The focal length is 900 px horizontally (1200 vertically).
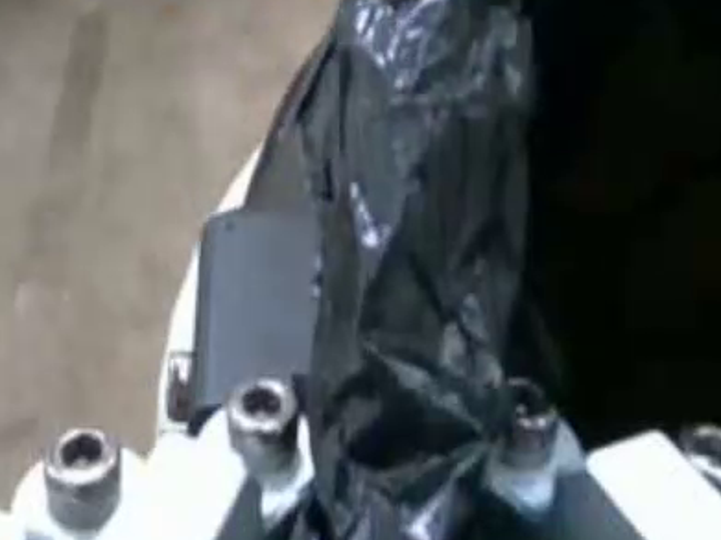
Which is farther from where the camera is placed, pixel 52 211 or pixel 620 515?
pixel 52 211

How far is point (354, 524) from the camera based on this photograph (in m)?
0.09

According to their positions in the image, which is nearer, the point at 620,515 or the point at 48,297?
the point at 620,515

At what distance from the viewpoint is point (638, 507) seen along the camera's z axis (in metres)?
0.08

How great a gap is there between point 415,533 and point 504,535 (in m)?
0.01

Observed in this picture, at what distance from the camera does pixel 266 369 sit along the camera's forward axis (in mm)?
103

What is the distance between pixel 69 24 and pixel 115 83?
15.3 cm

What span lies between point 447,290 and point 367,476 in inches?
0.68

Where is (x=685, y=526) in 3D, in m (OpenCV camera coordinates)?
(0.027, 0.016, 0.082)

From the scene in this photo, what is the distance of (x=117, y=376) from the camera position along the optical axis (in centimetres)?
82.0

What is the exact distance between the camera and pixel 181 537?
0.264 ft

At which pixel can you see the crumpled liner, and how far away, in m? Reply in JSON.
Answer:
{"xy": [425, 140], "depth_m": 0.100}

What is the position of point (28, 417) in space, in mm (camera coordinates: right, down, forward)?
(-291, 97, 769)

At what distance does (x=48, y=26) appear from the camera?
1232 mm

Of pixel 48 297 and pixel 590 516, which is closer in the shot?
pixel 590 516

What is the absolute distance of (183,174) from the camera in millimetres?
1041

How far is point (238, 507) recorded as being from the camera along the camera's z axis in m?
0.09

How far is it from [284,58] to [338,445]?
1.19m
